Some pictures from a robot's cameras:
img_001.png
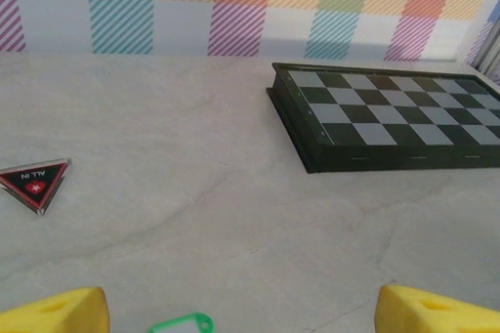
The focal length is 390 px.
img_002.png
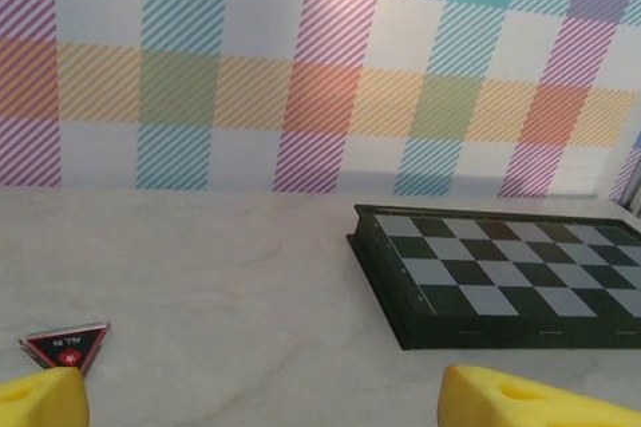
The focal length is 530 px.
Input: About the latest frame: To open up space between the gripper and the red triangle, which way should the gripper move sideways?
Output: Right
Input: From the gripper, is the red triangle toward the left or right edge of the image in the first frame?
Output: Left
